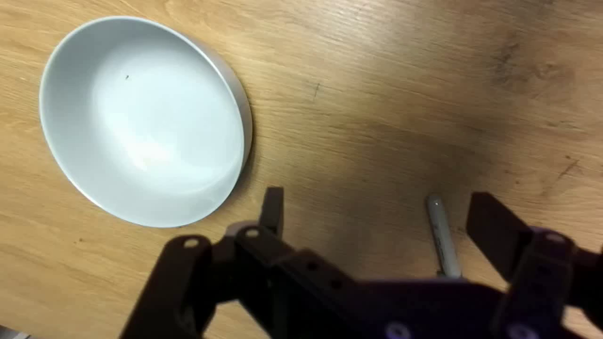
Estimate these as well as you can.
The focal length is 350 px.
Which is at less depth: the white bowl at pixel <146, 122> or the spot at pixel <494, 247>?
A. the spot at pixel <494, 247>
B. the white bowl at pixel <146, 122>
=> A.
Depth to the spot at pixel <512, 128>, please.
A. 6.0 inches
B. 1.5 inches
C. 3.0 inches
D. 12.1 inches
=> D.
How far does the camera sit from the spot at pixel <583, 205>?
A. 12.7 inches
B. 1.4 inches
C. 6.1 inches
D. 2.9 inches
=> A.
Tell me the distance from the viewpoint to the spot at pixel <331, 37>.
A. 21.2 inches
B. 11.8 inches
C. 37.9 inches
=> B.
